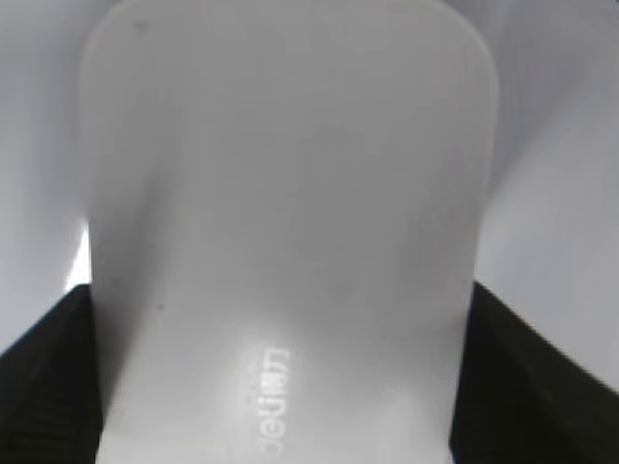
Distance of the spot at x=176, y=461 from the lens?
Maybe 11.3 cm.
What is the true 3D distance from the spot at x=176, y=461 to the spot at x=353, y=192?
Around 5.6 cm.
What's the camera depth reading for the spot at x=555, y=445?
Maybe 7.9 cm.
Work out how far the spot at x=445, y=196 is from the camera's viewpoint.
The camera is 9.7 cm from the spot at x=445, y=196.
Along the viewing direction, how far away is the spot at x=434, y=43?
The depth is 9.2 cm.
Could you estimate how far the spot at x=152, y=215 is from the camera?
About 9.7 cm.
